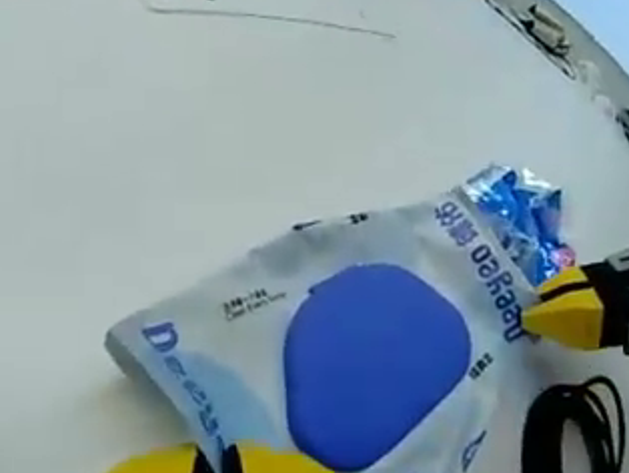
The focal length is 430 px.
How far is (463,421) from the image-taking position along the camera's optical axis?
0.560ft

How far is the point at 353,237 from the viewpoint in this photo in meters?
0.181

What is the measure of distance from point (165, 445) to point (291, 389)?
47 millimetres

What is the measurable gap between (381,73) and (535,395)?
0.933ft

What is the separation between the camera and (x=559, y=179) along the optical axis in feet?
1.446

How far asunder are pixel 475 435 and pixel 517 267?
0.112 m

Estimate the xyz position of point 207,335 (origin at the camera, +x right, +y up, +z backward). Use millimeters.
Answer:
(-32, -30, -122)

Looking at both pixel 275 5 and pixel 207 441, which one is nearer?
pixel 207 441

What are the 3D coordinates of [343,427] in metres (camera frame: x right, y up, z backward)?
(0.012, -0.063, -0.131)

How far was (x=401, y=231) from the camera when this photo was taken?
0.683ft

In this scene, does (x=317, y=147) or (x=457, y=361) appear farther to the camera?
(x=317, y=147)

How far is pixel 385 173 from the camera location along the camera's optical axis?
0.266m

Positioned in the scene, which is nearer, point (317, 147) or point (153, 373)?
point (153, 373)

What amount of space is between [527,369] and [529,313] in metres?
0.051

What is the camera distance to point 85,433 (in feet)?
0.367

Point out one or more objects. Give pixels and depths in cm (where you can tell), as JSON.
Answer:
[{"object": "coiled black cable", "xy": [577, 463]}, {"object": "white packet", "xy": [367, 363], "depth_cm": 14.9}, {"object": "white table", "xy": [7, 123], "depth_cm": 16.3}, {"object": "thin strip", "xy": [267, 11], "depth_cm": 34.4}]

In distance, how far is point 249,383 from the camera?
0.401ft

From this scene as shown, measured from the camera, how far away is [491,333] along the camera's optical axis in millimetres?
210
